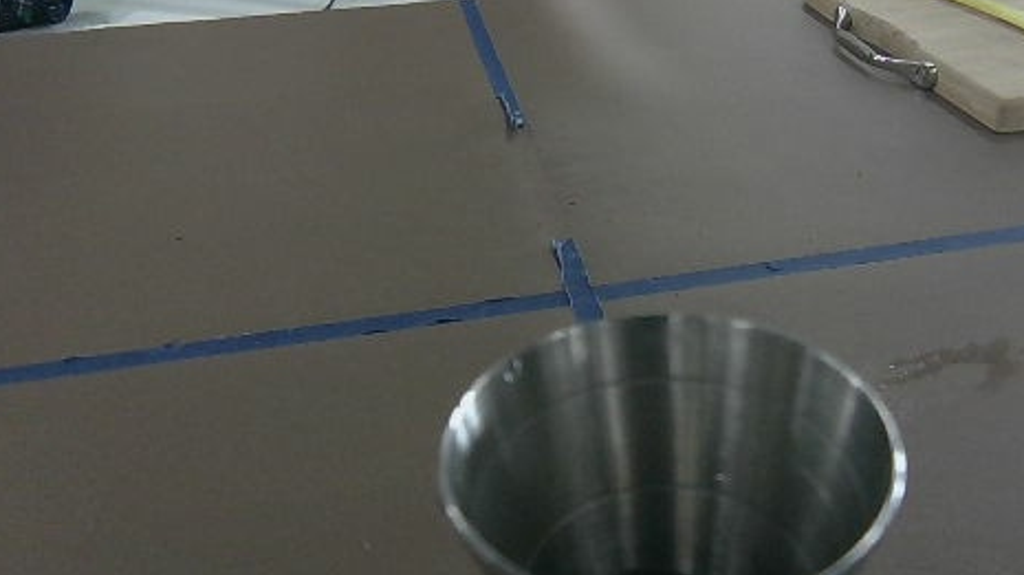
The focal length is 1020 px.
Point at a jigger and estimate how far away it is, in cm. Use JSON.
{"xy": [674, 490], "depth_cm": 20.9}
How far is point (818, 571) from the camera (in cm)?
19.2
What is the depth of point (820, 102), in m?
0.514
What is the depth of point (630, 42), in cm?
60.9
